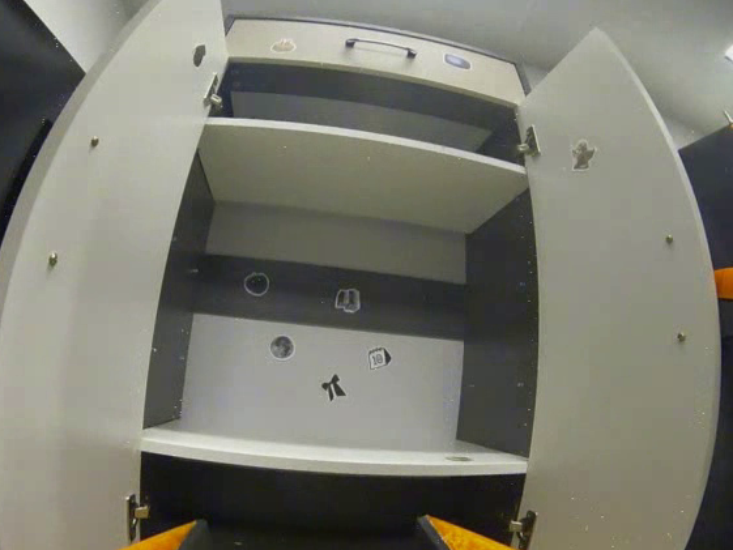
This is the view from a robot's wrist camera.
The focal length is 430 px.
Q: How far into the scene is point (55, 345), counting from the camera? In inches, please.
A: 7.6 in
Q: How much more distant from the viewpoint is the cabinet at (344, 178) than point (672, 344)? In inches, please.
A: 13.9 in
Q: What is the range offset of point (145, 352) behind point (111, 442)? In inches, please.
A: 3.7 in
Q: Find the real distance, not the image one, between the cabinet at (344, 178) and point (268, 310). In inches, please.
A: 10.8 in
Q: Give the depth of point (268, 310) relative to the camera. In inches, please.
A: 26.7 in
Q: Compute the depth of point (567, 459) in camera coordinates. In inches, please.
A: 14.4 in
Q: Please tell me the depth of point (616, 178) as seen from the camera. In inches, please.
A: 15.0 in
